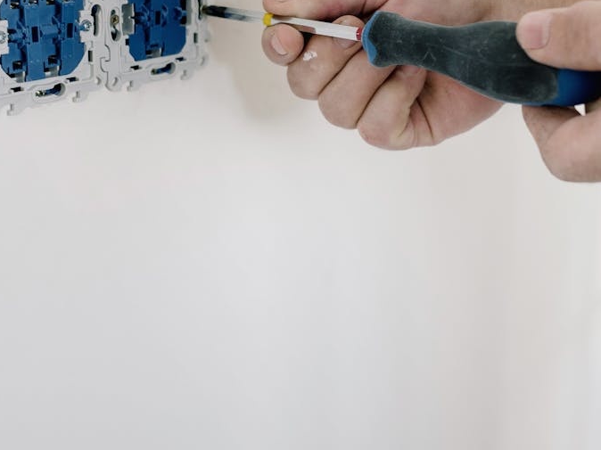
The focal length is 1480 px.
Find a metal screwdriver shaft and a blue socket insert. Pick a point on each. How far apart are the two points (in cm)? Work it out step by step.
Metal screwdriver shaft: pixel (284, 20), depth ≈ 77.6 cm
Blue socket insert: pixel (43, 29), depth ≈ 72.4 cm
Gap in the image plane ≈ 11.9 cm
Depth gap = 77.6 − 72.4 = 5.2 cm
Straight-line distance = √(gap in the image plane² + depth gap²) = √(11.9² + 5.2²) = 13.0 cm
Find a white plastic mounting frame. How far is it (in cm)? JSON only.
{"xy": [85, 21], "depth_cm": 74.2}
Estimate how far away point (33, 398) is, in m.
0.750
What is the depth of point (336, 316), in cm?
92.2
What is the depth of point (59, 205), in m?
0.750
